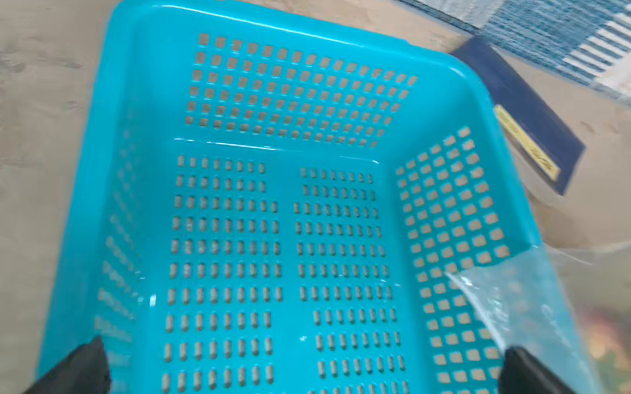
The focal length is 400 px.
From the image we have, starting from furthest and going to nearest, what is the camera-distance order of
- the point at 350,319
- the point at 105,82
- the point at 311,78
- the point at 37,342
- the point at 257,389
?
the point at 350,319 > the point at 311,78 > the point at 257,389 > the point at 37,342 > the point at 105,82

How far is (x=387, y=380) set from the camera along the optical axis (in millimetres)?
300

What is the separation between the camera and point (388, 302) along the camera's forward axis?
0.323 metres

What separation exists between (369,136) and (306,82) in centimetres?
8.4

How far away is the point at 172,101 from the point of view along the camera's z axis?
0.271 metres

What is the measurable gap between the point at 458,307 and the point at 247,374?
0.488ft

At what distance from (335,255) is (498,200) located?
12.2 centimetres

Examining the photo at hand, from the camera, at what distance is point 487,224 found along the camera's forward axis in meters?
0.282

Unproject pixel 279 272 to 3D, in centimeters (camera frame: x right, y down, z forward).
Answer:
(-2.7, 4.9, 29.8)

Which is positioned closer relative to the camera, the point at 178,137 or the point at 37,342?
the point at 37,342

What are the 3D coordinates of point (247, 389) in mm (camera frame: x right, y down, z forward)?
(-42, 108, 261)

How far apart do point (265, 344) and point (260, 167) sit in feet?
0.395

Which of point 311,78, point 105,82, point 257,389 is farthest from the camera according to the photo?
point 311,78

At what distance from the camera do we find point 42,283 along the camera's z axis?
0.238 meters

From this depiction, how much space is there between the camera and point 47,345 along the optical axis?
0.473ft

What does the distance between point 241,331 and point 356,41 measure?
19.7cm

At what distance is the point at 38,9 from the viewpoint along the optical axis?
0.298m

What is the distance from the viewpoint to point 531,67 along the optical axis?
54.6cm

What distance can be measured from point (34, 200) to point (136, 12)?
5.20 inches

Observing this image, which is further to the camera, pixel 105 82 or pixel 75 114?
pixel 75 114

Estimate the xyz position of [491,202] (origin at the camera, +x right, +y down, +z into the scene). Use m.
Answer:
(0.122, 0.001, 0.288)

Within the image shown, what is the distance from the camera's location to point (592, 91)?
0.623 meters

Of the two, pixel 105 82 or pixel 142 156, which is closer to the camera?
pixel 105 82
